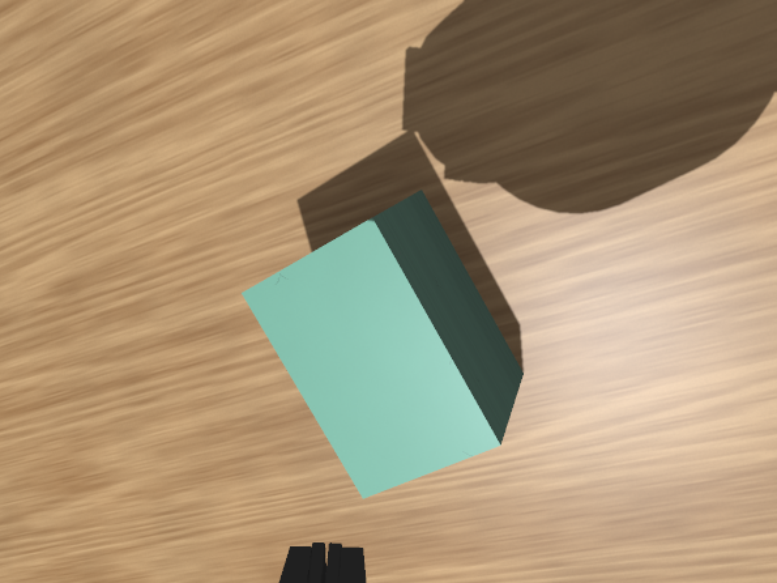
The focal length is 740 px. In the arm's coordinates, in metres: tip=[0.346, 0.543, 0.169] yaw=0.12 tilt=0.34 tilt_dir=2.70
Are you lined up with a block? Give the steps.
Block: at (392, 348)
Where the gripper would land: (447, 369)
Error right in the picture ≈ -0.019 m
Error up in the picture ≈ 0.005 m
Picture right, in the arm's axes = (cos(yaw), sin(yaw)) = (cos(0.12), sin(0.12)) = (0.993, 0.120)
Picture up, in the arm's axes = (-sin(yaw), cos(yaw)) = (-0.120, 0.993)
Move = error right * picture right + error up * picture up = -0.019 * (0.993, 0.120) + 0.005 * (-0.120, 0.993) = (-0.019, 0.003) m
New position = tip + move = (0.346, 0.543) + (-0.019, 0.003) = (0.327, 0.546) m
Length of the move = sqrt((-0.019)^2 + 0.003^2) = 0.019 m
Lined up (within 0.02 m)? 0.019 < 0.02, so yes
